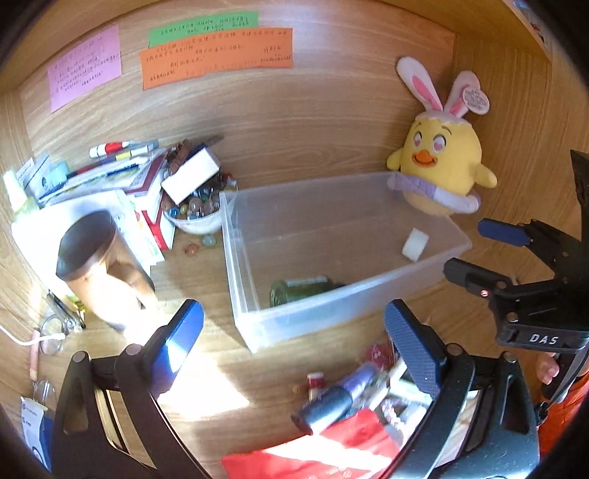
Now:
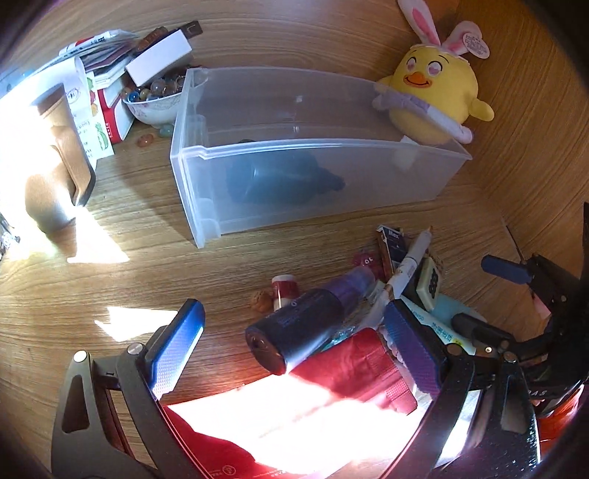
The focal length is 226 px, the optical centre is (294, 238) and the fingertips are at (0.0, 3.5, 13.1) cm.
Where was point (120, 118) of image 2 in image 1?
[165, 230]
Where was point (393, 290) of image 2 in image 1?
[390, 380]
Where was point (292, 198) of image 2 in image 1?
[320, 317]
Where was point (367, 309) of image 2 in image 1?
[370, 394]
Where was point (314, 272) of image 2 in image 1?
[337, 365]
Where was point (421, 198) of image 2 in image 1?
[428, 283]
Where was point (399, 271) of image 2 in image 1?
[397, 364]
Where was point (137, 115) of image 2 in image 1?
[181, 228]
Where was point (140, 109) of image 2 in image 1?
[183, 225]
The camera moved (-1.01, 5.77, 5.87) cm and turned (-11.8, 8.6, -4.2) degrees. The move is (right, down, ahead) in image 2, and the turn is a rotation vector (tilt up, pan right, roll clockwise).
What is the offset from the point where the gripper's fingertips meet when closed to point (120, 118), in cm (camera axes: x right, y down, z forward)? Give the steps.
In image 1: (165, 230)
Lens distortion: too large to triangulate
Estimated depth ≈ 16.8 cm
Right of the camera ≈ -19.3 cm
Down from the camera ≈ -13.2 cm
From the fingertips = (right, down, depth) - fingertips = (-19.3, -13.2, 16.8) - (0.0, 3.5, 13.1) = (-19.3, -16.7, 3.7) cm
Between the fingers? no
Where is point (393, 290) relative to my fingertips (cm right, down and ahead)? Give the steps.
In image 1: (390, 380)
Lens distortion: too large to triangulate
Estimated depth ≈ 12.0 cm
Right of the camera ≈ 5.7 cm
Down from the camera ≈ 3.0 cm
From the fingertips = (right, down, depth) - fingertips = (5.7, 3.0, 12.0) - (0.0, 3.5, 13.1) = (5.7, -0.5, -1.1) cm
Between the fingers? no
